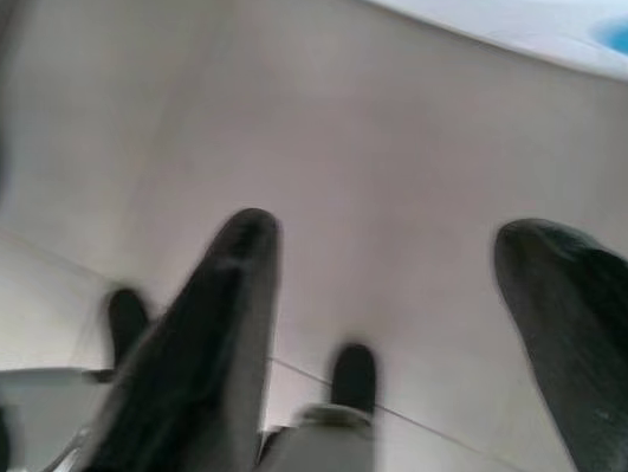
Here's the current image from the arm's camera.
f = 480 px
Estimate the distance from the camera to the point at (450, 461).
60.8 centimetres
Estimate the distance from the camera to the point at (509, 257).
9.4 centimetres
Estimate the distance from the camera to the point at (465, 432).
60.1 centimetres
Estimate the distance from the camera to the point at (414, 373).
60.6 centimetres
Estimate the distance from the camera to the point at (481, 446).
59.9 centimetres
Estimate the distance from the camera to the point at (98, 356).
69.9 centimetres
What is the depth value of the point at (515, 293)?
9.2 centimetres
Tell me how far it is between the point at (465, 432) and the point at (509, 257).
58.2 centimetres
